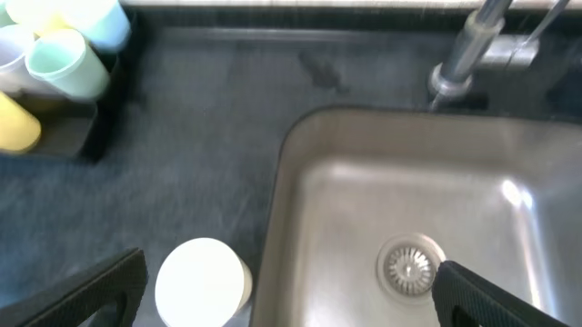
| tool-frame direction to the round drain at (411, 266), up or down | Down. |
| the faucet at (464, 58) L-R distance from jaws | 20 centimetres to the right. |
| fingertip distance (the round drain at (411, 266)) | 43 centimetres. |
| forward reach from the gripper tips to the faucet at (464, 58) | 31 centimetres. |
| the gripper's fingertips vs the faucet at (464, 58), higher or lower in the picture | Lower. |
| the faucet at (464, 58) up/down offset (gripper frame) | 2 centimetres up. |
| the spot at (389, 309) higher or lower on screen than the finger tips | Lower. |
